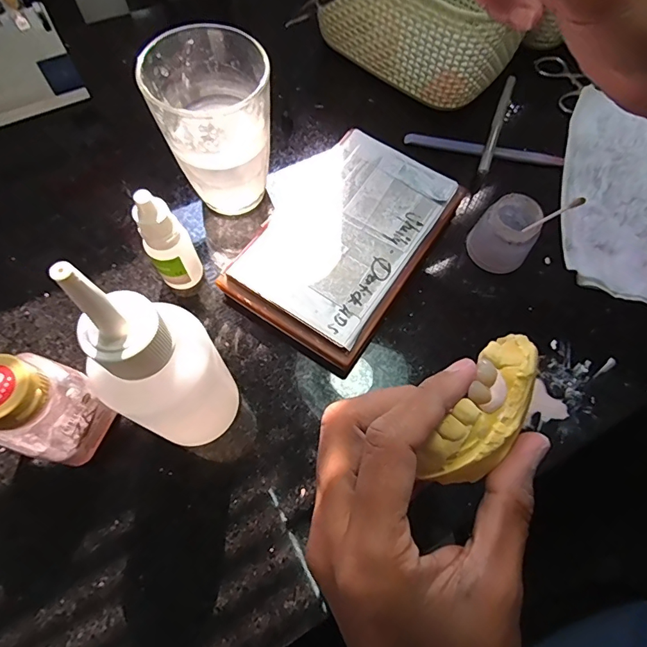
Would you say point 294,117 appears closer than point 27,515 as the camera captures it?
No

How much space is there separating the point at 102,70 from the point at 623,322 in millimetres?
543

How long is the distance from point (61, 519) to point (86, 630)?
5.2 centimetres

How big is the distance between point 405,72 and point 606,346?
0.243 m

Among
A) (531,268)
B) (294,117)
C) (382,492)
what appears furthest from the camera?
(294,117)

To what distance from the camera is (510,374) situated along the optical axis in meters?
0.165

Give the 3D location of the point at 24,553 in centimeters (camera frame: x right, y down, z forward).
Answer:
(-14.7, 11.3, 22.5)

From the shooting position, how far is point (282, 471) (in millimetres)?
242

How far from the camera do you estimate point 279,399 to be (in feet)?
0.845

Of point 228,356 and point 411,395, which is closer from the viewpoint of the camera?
point 411,395

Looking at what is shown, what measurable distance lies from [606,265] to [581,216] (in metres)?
0.043

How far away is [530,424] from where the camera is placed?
25.4 centimetres

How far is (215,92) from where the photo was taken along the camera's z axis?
10.79 inches

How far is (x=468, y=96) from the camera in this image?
1.096ft

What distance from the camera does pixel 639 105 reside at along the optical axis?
182 mm

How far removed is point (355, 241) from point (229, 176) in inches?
3.37

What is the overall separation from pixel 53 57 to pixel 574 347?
0.411 m

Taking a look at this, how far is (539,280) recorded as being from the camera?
0.957ft

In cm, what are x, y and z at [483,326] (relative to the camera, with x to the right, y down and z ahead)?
(10.2, 0.2, 27.8)

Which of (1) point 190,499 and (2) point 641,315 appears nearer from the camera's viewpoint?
(1) point 190,499

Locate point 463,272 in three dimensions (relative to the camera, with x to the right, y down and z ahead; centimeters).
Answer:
(9.4, -3.4, 29.3)

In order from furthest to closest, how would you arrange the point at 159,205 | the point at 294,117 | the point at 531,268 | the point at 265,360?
the point at 294,117 > the point at 531,268 > the point at 265,360 > the point at 159,205

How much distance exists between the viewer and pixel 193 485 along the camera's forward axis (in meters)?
0.239
